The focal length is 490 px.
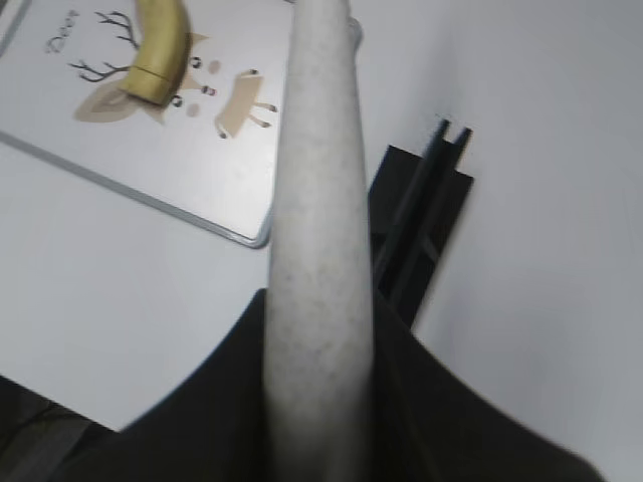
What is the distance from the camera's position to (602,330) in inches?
16.02

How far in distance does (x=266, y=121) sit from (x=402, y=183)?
13.2 cm

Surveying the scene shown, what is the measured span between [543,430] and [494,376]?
5.6 cm

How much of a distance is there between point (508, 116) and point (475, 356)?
0.21 metres

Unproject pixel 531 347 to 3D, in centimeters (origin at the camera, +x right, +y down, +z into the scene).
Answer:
(17.2, 10.4, 41.0)

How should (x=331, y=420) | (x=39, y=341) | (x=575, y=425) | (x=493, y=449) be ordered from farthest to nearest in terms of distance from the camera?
1. (x=39, y=341)
2. (x=575, y=425)
3. (x=331, y=420)
4. (x=493, y=449)

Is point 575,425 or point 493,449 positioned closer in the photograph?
point 493,449

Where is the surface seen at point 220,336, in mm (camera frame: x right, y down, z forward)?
(-90, 100, 431)

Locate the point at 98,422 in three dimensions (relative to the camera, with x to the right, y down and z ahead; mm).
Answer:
(-195, 174, 432)

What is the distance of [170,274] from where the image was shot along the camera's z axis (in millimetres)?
439

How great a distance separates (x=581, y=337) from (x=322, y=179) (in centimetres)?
39.2

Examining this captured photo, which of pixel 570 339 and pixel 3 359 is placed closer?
pixel 570 339

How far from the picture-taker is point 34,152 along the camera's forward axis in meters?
0.46

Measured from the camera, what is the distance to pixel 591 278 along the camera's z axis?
1.349ft

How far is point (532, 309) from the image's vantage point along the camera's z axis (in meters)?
0.41

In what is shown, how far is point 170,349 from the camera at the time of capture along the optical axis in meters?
0.43

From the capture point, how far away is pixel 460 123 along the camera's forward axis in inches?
17.02

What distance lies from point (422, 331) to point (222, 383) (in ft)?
1.18

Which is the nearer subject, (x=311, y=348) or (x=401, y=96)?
(x=311, y=348)

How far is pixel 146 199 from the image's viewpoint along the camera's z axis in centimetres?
44.4

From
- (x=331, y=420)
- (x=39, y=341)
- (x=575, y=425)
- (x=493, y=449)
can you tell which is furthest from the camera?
(x=39, y=341)

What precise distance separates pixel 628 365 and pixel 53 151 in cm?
52.9

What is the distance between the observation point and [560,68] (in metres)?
0.43
